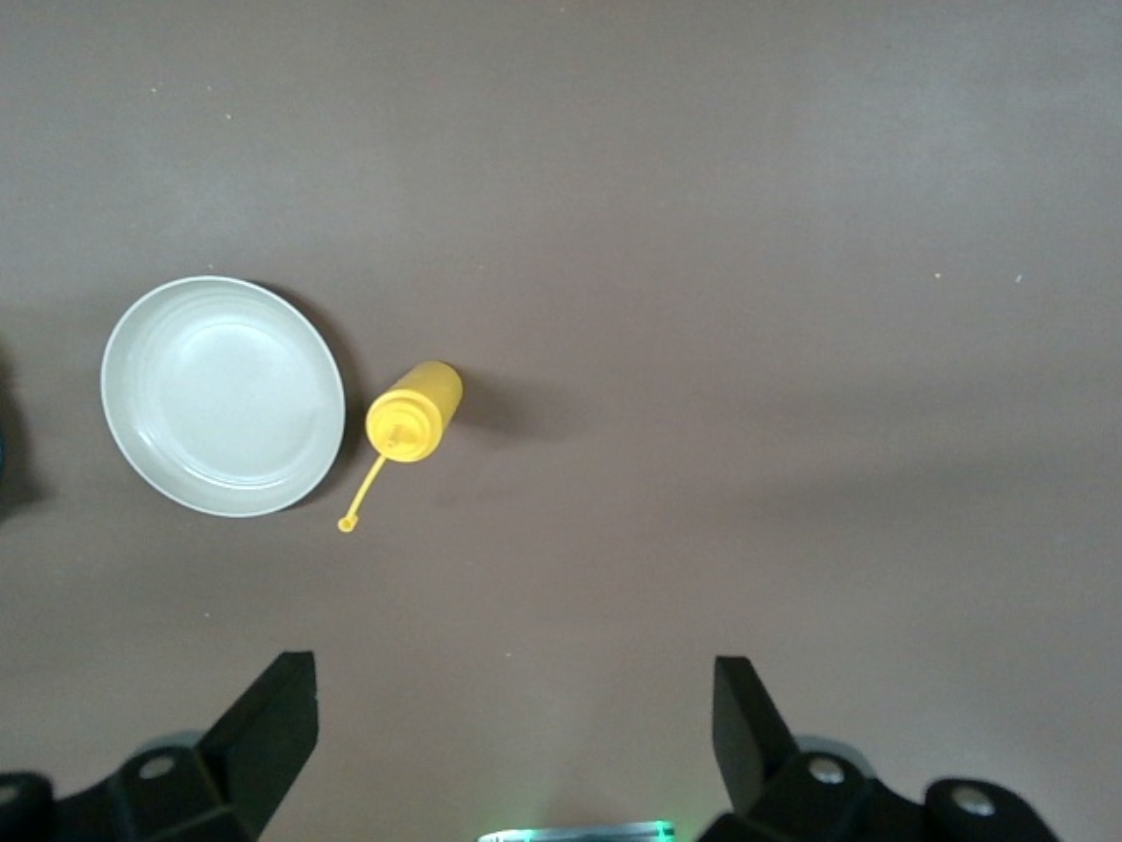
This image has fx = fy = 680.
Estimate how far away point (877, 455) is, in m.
0.575
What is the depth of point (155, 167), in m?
0.528
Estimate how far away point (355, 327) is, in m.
0.555
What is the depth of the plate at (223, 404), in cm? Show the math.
Actual size: about 19.9 cm
Edges: (132, 306), (313, 487)
Size in the image = sqrt((313 - 132)^2 + (487 - 306)^2) = 256 px
Depth = focal length * actual size / size in the image = 680 * 19.9 / 256 = 52.9 cm
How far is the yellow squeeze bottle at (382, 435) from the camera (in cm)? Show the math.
Actual size: about 3.7 cm
Edges: (367, 419), (408, 461)
Size in the image = sqrt((408 - 367)^2 + (461 - 419)^2) = 59 px
Depth = focal length * actual size / size in the image = 680 * 3.7 / 59 = 42.6 cm
